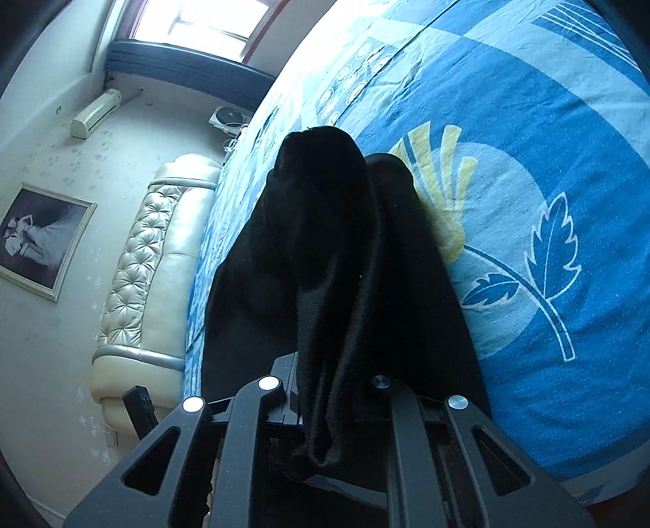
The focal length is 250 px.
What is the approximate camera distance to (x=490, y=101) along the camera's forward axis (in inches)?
3.44

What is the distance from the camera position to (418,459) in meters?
0.045

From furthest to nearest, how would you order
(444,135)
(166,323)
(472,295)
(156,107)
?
(156,107), (166,323), (444,135), (472,295)

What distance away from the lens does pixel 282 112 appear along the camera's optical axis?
536 mm

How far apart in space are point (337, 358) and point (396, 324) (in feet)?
0.105

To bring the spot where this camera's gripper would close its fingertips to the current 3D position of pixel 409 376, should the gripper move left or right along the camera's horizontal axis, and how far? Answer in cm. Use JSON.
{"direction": "right", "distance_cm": 3.2}

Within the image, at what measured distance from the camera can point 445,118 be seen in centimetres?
11.4

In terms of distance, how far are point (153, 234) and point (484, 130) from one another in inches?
69.04

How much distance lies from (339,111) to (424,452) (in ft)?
0.984

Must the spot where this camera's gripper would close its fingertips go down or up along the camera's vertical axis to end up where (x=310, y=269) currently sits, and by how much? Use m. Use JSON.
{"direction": "up", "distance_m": 0.038}

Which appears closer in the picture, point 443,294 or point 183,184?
point 443,294

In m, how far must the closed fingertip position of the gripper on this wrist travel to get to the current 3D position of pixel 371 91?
0.223

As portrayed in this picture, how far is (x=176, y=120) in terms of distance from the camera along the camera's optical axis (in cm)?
210.2

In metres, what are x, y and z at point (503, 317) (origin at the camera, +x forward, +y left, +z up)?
(0.076, -0.065, -0.017)

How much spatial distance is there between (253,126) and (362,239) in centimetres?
128.2

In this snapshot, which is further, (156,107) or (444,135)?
(156,107)

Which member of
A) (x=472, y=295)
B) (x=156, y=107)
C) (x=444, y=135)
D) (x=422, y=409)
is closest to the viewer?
(x=422, y=409)

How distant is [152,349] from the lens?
39.63 inches

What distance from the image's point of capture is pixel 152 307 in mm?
1117

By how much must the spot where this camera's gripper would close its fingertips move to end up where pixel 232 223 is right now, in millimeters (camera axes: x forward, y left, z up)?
(523, 272, 172)

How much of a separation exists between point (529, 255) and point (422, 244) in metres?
0.046

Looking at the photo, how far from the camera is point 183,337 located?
1124mm

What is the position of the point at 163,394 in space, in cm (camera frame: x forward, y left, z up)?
(92.8, 82.0, -60.7)

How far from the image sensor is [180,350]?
1.081 m

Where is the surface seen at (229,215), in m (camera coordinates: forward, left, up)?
(0.774, 0.333, 0.191)

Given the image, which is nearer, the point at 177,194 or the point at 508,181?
the point at 508,181

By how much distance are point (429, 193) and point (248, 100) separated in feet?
10.648
